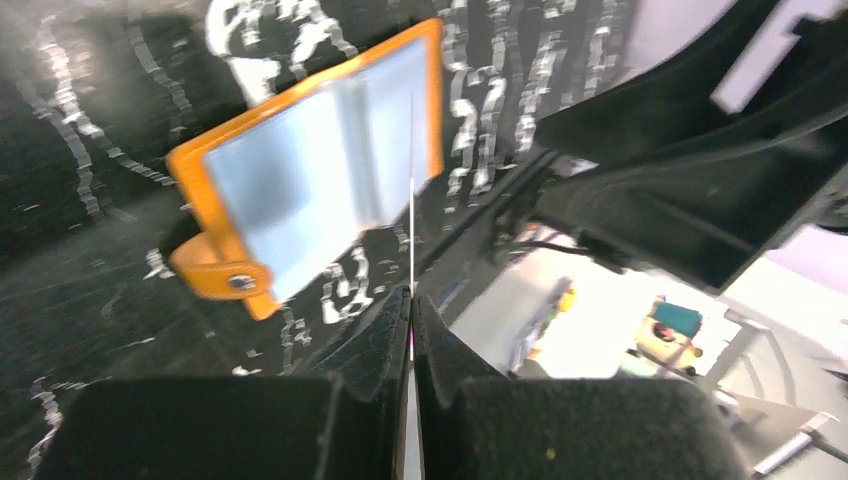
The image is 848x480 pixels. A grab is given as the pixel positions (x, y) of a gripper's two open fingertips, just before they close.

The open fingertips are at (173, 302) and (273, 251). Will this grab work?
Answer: Yes

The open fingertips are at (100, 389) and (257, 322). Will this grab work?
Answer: No

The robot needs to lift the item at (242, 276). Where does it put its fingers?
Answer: [[139, 296], [290, 244]]

